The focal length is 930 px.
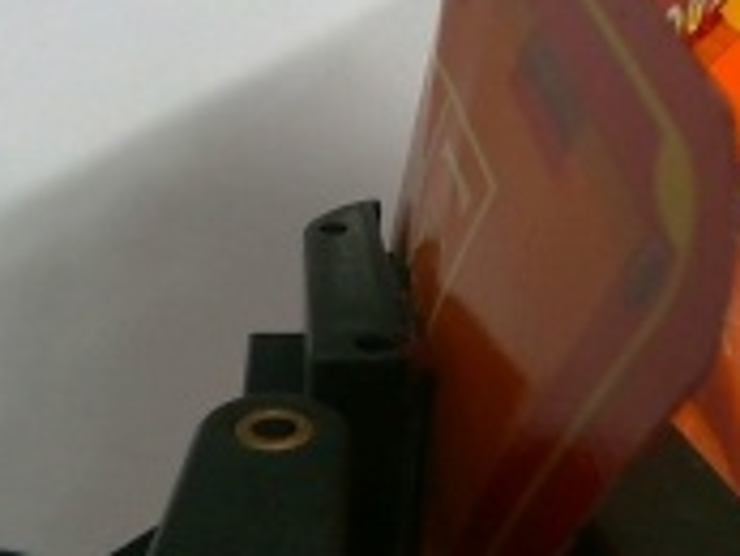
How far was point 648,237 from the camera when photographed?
5.8 cm

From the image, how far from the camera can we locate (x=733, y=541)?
0.208ft

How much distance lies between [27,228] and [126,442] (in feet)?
0.19

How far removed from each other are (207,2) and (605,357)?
0.761 ft

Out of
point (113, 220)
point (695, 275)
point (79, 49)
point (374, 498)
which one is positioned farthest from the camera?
point (79, 49)

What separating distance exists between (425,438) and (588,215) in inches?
1.19

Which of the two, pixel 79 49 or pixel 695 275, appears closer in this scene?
pixel 695 275

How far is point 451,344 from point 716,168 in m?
0.03

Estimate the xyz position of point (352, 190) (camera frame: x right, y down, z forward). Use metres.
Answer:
(-0.005, -0.023, 0.248)

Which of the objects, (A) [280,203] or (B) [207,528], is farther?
(A) [280,203]

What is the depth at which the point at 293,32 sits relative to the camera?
0.892 feet

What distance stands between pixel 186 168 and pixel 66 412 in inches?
2.85

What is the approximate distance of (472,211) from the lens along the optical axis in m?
0.08

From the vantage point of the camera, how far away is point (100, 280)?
0.21 meters

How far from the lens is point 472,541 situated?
7.6 cm

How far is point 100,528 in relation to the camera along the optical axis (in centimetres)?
18.1

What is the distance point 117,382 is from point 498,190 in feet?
0.46

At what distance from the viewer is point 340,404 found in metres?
0.08

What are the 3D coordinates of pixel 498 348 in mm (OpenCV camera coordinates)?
(10, 5, 74)

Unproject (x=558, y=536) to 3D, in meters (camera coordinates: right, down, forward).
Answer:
(0.013, 0.018, 0.065)

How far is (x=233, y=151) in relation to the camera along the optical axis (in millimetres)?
241

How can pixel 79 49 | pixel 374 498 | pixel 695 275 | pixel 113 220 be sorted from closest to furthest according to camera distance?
pixel 695 275 < pixel 374 498 < pixel 113 220 < pixel 79 49

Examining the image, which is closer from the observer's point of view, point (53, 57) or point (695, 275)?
point (695, 275)
